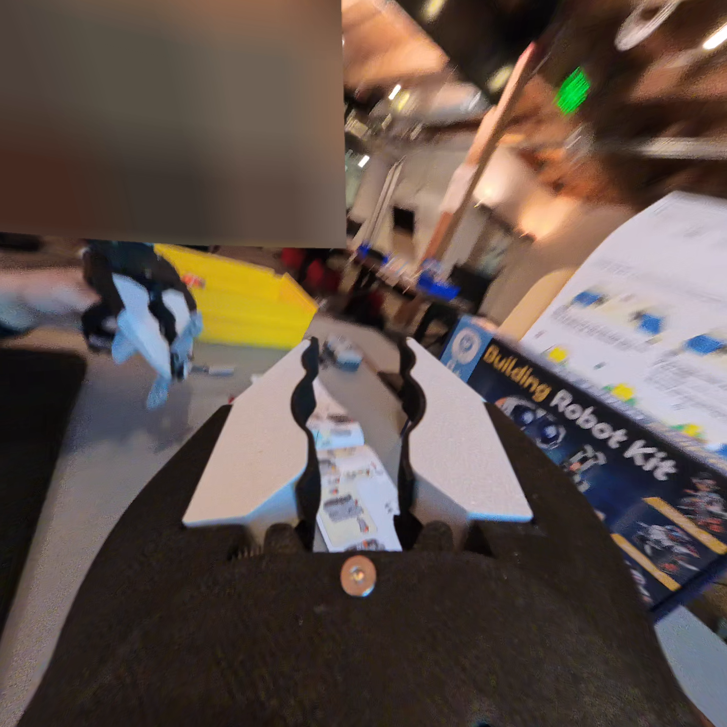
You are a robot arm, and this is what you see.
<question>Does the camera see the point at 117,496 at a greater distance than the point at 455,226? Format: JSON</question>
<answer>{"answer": false}</answer>
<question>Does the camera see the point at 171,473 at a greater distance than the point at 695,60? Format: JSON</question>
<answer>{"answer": false}</answer>
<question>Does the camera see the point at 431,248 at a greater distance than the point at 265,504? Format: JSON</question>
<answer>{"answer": true}</answer>
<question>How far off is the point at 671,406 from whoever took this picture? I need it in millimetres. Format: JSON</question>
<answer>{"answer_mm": 354}</answer>
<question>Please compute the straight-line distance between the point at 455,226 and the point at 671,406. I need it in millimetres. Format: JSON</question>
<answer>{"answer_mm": 3688}</answer>
